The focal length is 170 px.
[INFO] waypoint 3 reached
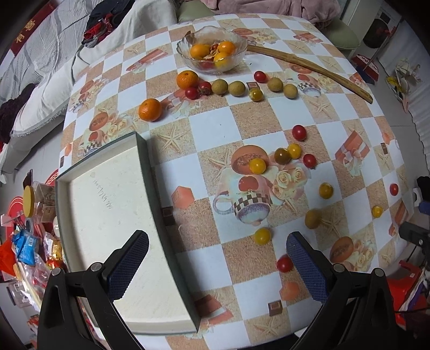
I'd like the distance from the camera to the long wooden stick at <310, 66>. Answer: 9.4 in
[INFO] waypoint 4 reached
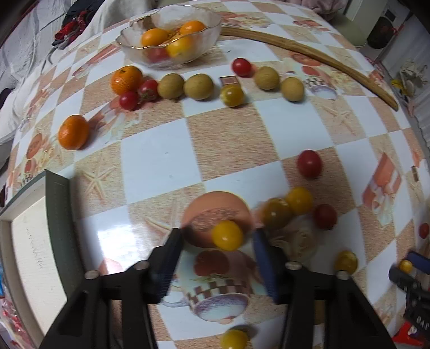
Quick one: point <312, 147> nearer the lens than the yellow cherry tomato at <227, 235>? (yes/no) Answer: No
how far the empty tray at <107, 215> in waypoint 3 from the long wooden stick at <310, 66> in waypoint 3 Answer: 18.6 in
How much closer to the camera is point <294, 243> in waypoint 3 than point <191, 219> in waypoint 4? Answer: 1.2 in
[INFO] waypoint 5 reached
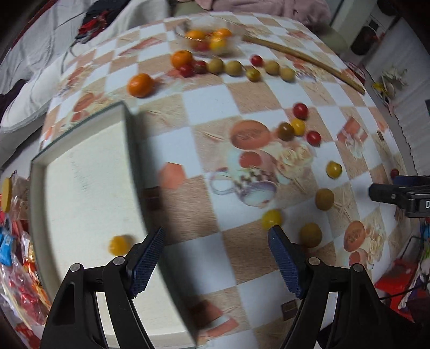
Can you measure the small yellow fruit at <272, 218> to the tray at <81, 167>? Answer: 9.8 in
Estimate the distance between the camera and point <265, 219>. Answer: 6.2 in
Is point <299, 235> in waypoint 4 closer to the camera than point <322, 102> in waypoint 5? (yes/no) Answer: Yes
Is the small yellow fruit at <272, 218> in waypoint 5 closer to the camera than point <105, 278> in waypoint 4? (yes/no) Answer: No
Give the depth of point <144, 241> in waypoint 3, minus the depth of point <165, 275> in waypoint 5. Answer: -1.2 in
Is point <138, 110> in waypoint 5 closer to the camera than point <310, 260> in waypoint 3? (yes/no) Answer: No
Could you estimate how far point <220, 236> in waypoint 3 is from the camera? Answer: 8.2 in
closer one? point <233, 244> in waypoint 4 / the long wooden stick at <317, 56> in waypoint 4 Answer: Point <233, 244> in waypoint 4
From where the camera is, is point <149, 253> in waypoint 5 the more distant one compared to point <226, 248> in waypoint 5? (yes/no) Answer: No
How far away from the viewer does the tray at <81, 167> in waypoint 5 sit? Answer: 6.8 in
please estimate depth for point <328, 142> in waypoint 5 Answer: 7.7 in
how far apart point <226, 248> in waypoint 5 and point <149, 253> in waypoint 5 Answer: 3.8 in
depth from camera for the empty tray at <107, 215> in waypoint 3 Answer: 8.5 in
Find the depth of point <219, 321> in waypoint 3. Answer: 7.2 in
